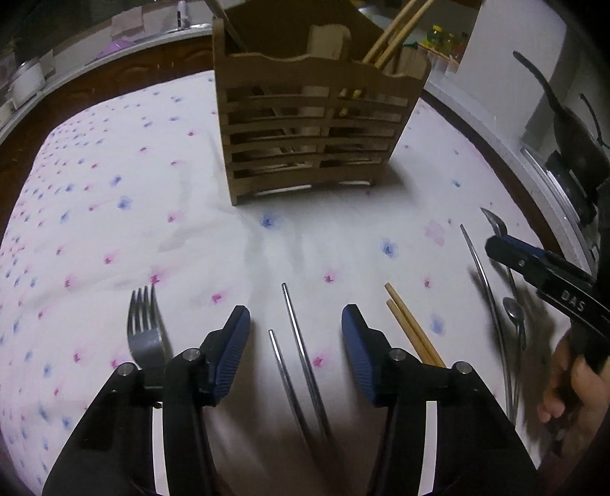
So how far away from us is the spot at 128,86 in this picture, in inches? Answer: Approximately 26.9 in.
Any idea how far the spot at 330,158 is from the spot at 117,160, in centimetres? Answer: Approximately 23.2 cm.
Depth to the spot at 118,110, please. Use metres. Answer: Approximately 0.259 m.
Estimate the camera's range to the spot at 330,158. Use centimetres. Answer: Approximately 17.1 cm.
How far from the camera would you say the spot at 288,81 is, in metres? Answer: Approximately 0.107 m.
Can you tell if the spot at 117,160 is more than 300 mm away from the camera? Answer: No.
